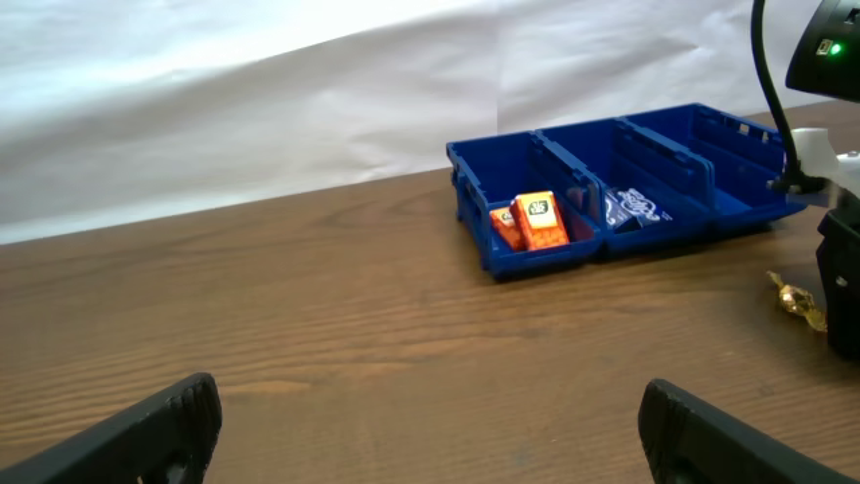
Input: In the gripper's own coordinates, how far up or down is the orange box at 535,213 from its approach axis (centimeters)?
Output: down 7.8 cm
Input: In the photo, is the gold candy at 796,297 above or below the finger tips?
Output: above
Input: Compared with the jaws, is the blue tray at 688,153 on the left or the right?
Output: right
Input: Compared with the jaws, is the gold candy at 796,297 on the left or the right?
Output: right
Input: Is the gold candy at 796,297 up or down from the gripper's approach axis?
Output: down
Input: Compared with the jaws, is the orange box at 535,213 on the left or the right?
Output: right
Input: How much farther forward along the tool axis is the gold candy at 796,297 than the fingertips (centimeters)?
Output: 21.7 cm
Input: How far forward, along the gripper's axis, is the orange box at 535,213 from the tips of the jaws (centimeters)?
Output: 30.1 cm
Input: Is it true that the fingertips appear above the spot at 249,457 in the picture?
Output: yes
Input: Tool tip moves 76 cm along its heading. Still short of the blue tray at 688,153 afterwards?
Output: no
